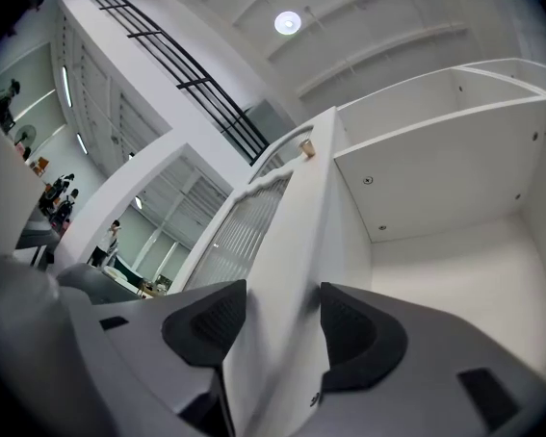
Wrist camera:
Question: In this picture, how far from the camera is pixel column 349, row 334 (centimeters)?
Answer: 6.1 cm

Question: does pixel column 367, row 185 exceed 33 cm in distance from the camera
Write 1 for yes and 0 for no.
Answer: 0

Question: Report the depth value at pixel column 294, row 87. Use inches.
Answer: 130.8 in

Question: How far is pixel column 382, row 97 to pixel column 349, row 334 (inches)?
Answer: 21.0 in

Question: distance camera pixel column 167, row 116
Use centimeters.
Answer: 114.7 cm

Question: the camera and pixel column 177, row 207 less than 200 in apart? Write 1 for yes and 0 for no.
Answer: 1

